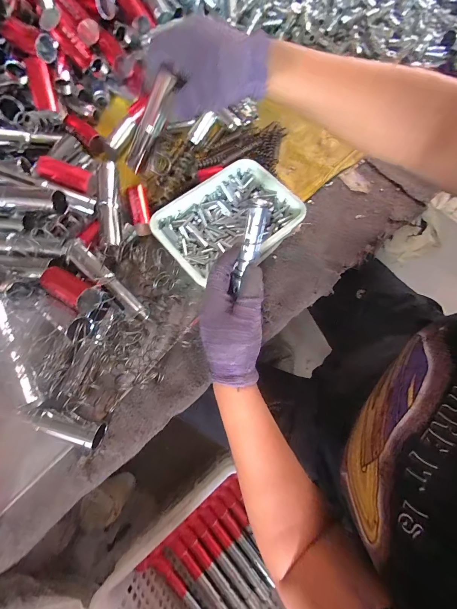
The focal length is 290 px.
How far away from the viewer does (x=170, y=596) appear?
2.291 ft

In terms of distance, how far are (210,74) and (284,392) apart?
453 millimetres

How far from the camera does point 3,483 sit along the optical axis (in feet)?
0.925

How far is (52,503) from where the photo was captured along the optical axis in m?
0.286

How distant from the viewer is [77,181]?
36.9 centimetres

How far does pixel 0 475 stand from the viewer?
28.2 cm

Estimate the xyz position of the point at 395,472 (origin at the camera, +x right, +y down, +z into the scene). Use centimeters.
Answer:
(12.3, 12.4, 21.1)

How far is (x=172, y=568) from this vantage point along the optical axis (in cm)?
72.1

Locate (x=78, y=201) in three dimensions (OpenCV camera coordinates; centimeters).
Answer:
(-19.0, -12.9, 36.1)

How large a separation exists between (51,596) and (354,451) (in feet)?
1.695

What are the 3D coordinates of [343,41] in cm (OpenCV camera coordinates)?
(19.8, -45.0, 49.0)

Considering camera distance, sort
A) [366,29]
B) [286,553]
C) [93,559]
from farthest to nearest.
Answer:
[93,559], [366,29], [286,553]

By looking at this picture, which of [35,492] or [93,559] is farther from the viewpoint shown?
[93,559]

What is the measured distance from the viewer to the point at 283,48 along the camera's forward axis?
0.900 ft

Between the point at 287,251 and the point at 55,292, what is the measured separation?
0.943 feet

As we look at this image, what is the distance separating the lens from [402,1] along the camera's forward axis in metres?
0.490

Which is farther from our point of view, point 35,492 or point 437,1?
point 437,1

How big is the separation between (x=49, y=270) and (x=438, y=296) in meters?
1.149

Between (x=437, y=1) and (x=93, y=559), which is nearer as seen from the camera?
(x=437, y=1)

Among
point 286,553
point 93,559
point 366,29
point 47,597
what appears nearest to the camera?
point 286,553

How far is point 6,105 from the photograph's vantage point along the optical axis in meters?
0.372

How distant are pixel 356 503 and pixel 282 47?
41.6 cm

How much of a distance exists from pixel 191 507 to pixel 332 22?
34.58 inches
